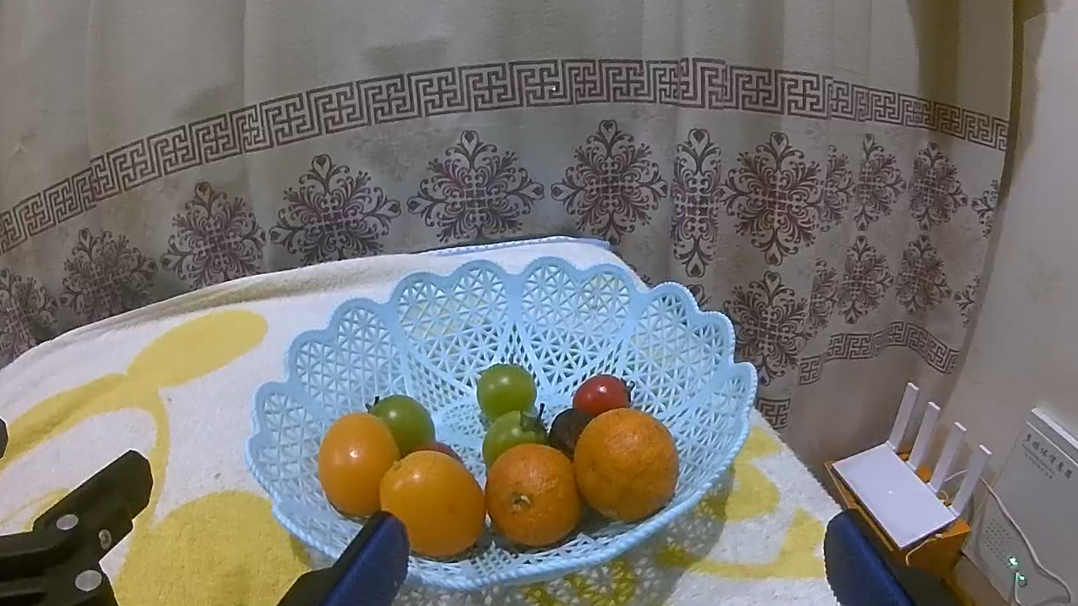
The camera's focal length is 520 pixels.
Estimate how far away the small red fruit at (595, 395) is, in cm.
25.1
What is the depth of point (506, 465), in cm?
18.8
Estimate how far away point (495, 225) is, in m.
0.552
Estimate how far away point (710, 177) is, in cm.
47.0
